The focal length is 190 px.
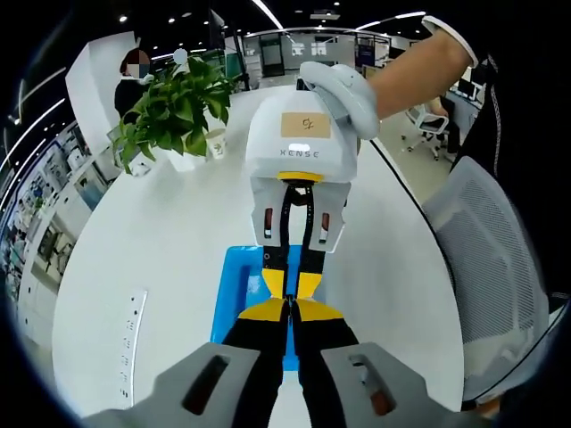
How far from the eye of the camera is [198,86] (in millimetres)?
359

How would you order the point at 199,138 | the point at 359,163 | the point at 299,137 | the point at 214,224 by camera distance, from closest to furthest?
the point at 299,137
the point at 214,224
the point at 199,138
the point at 359,163

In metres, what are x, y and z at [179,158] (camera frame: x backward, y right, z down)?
(-0.491, -0.337, -0.176)

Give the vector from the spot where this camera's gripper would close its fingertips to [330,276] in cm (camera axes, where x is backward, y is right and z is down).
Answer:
(-16.2, 6.0, 3.7)

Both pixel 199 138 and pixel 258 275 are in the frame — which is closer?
pixel 258 275

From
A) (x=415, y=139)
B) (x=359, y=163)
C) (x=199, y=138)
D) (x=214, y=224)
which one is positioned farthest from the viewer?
(x=415, y=139)

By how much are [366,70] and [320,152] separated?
5675mm

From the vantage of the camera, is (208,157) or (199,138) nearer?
(199,138)

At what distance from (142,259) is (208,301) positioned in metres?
0.213

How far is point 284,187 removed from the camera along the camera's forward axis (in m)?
0.156

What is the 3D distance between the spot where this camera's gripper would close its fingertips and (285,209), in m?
0.081

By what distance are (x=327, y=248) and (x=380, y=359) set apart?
11.8cm

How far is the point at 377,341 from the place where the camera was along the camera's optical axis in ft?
0.652

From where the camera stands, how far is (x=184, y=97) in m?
0.315

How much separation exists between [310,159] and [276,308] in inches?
3.34

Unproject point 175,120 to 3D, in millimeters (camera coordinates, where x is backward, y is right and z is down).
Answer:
(-372, -291, -241)

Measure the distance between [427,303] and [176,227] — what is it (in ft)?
1.700

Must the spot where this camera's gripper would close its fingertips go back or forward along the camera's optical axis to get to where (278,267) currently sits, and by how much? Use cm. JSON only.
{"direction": "forward", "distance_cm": 5.0}

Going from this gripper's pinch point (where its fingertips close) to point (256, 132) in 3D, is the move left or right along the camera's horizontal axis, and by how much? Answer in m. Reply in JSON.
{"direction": "left", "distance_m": 0.021}

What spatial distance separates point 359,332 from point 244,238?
0.252 metres

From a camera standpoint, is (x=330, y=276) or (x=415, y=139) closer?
(x=330, y=276)

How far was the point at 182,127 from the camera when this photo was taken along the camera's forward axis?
1.291ft

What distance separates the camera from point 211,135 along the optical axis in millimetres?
500

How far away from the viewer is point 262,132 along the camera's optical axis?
9.1cm

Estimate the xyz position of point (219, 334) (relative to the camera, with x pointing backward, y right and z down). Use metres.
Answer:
(-0.195, -0.089, 0.153)

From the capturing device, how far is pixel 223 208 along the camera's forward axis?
0.401 metres

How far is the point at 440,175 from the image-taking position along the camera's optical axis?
152.9 cm
